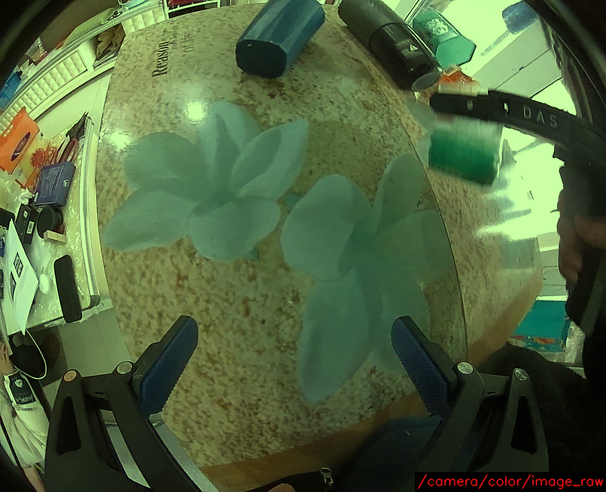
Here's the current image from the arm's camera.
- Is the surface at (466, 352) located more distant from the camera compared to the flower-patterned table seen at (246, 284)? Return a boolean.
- True
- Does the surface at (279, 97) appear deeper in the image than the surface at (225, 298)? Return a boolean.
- True
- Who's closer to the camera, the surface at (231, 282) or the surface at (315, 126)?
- The surface at (231, 282)
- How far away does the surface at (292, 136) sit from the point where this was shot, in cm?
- 18.9 cm
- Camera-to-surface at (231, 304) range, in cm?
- 16.5 cm
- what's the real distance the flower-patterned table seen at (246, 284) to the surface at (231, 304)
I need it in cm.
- 1.9 cm
